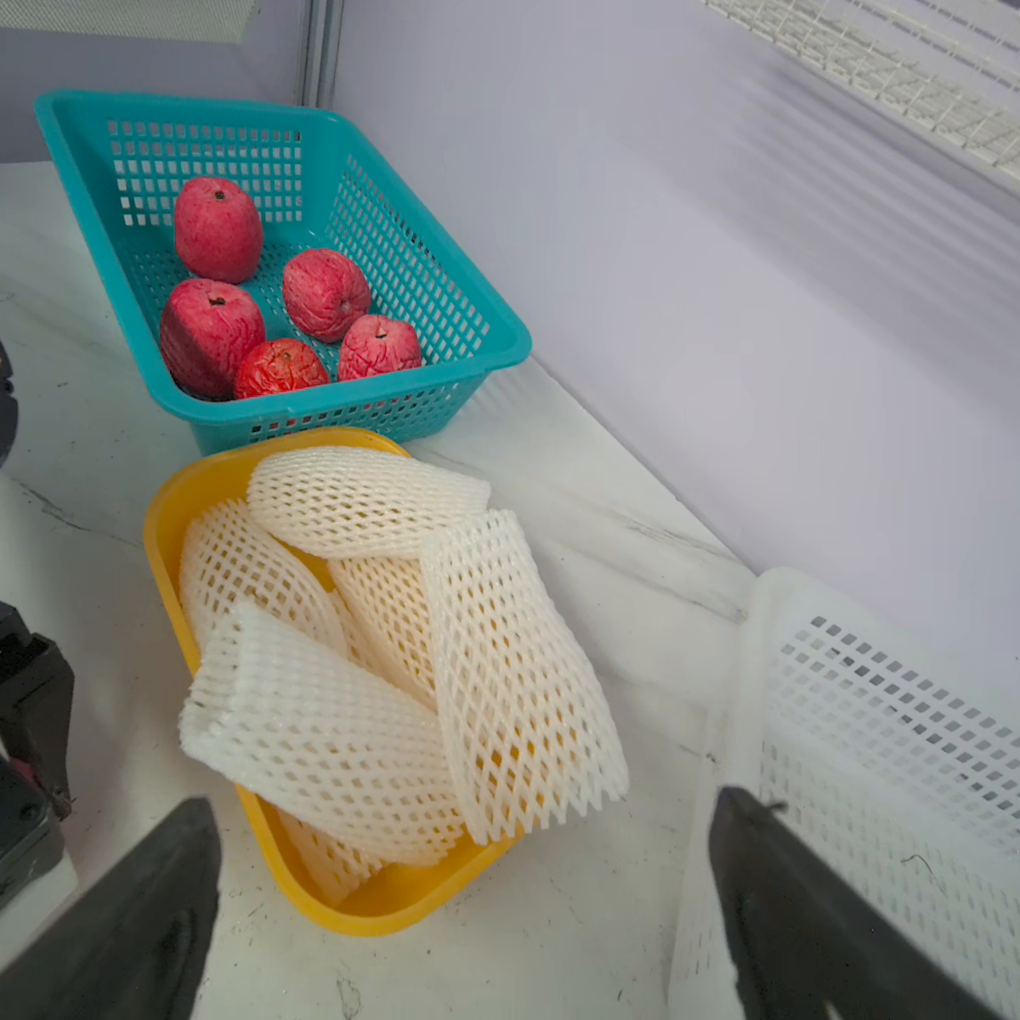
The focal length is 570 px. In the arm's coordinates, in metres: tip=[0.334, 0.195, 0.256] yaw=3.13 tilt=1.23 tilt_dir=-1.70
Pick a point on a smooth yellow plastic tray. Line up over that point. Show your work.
Smooth yellow plastic tray: pixel (403, 894)
Where the gripper would land: (295, 973)
Offset right in the picture: about 0.035 m
Offset up in the picture: about 0.021 m
Picture right, in the arm's axes = (cos(yaw), sin(yaw)) = (cos(3.13), sin(3.13)) = (-1.000, 0.012)
Picture up, in the arm's axes = (-sin(yaw), cos(yaw)) = (-0.012, -1.000)
Move = offset right * picture right + offset up * picture up = 0.035 * (-1.000, 0.012) + 0.021 * (-0.012, -1.000) = (-0.035, -0.021) m
Goal = tip + move = (0.334, 0.195) + (-0.035, -0.021) = (0.299, 0.174) m
Length of the move = sqrt((-0.035)^2 + (-0.021)^2) = 0.041 m
Lined up to begin with (within 0.02 m)? 0.041 >= 0.02, so no
